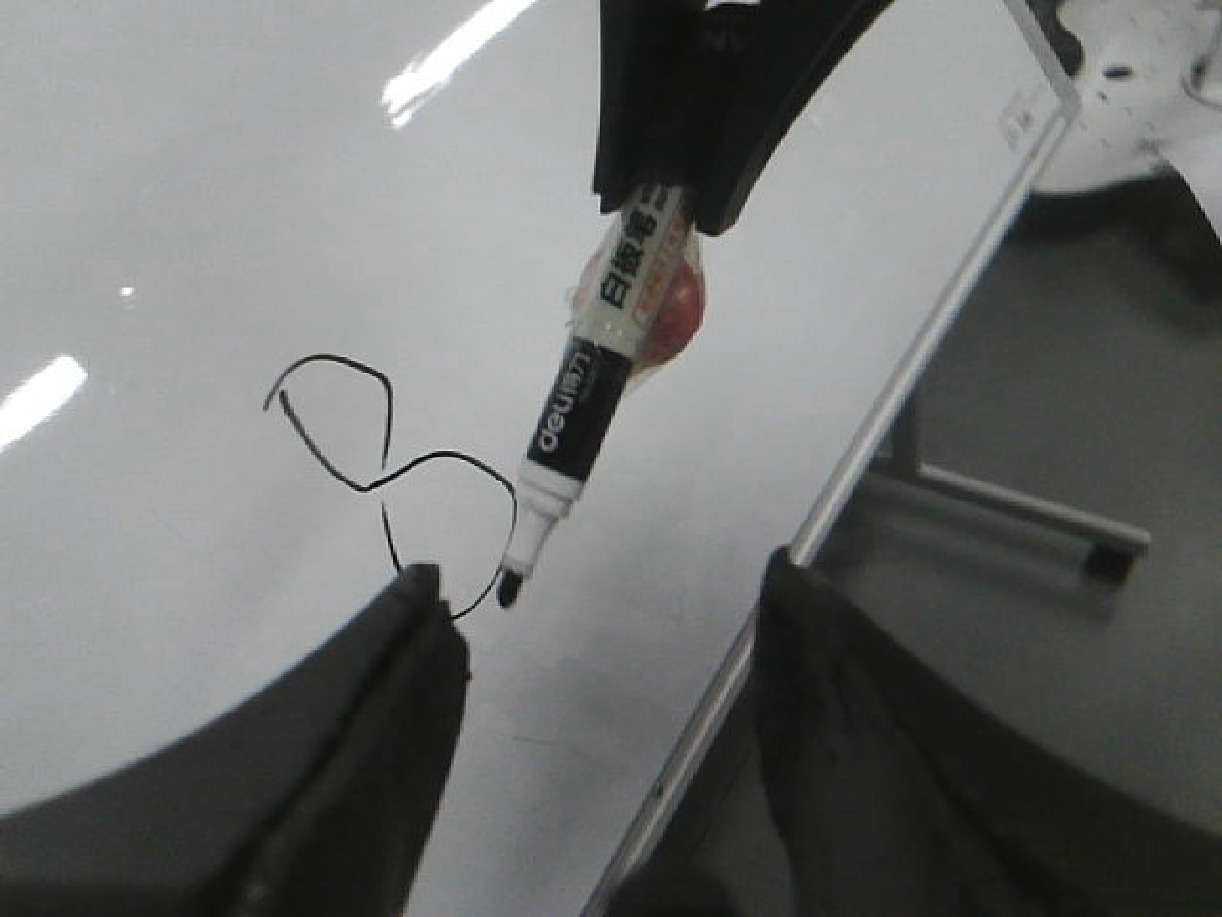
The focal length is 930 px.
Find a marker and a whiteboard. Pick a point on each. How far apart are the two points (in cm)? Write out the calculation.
Marker: at (617, 310), depth ≈ 19.5 cm
Whiteboard: at (235, 205), depth ≈ 36.9 cm
Offset across the image ≈ 16.1 cm
Depth offset = 36.9 − 19.5 = 17.4 cm
Distance = √(offset across the image² + depth offset²) = √(16.1² + 17.4²) = 23.7 cm
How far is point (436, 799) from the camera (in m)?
0.11
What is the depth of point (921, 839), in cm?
7.3
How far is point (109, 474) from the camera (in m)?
0.33
